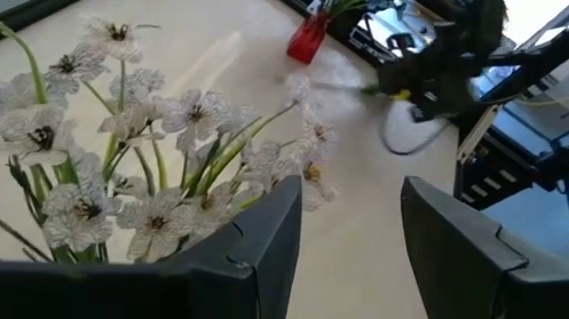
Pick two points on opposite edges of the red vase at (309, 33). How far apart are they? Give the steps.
True span ≈ 10.1 cm
Opposite edges: (296, 58), (321, 12)
Apparent span = √((321 - 296)² + (58 - 12)²) = 52 px
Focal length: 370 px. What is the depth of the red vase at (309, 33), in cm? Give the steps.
Depth = focal length × true span / apparent span = 370 × 10.1 / 52 = 71.9 cm
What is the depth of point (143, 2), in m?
0.62
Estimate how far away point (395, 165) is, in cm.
69.9
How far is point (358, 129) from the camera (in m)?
0.71
